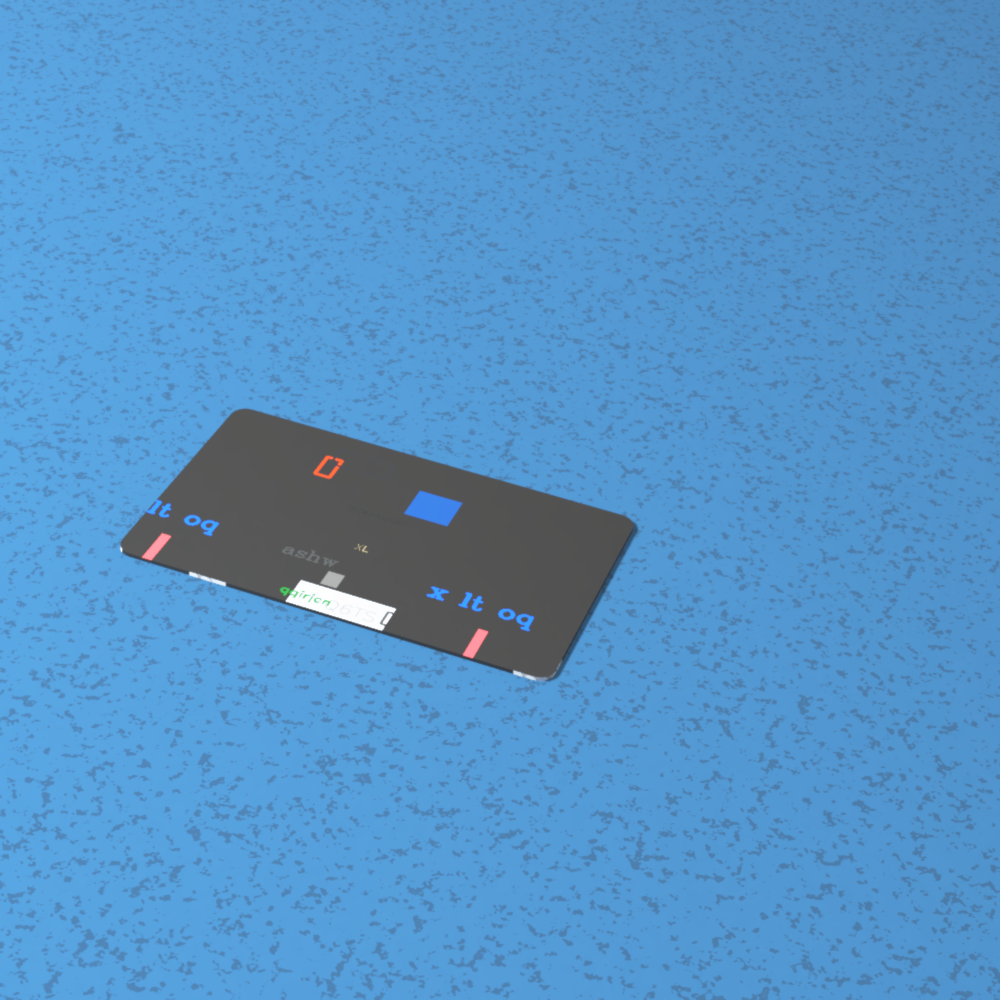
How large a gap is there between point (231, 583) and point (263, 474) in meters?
0.04

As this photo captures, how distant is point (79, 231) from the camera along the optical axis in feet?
1.68

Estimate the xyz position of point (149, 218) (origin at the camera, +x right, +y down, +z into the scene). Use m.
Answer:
(-0.081, -0.065, 0.519)

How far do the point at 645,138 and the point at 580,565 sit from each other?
7.29 inches

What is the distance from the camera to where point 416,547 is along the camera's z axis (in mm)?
426

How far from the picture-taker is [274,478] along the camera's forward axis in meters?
0.44

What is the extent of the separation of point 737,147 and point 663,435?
0.14 meters

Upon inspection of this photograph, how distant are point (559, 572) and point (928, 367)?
0.394 feet

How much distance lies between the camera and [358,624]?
1.331 ft

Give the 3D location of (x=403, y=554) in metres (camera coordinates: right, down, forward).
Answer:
(-0.018, 0.010, 0.423)

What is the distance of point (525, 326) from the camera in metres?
0.50

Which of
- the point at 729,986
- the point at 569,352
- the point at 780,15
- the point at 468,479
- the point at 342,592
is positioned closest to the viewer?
the point at 729,986

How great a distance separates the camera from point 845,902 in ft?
1.19

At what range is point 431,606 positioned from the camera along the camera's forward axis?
1.350 feet

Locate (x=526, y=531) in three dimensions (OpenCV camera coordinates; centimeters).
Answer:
(0.5, 0.6, 43.3)

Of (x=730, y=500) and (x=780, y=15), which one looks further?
(x=780, y=15)

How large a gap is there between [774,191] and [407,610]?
198 millimetres

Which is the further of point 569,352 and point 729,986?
point 569,352

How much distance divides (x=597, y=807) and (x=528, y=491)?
8.8 cm

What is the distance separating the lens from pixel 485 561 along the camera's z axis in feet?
1.39

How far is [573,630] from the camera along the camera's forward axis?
0.41 m

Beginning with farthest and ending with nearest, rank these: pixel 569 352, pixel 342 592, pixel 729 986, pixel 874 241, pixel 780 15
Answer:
1. pixel 780 15
2. pixel 874 241
3. pixel 569 352
4. pixel 342 592
5. pixel 729 986

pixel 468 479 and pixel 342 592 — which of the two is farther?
pixel 468 479
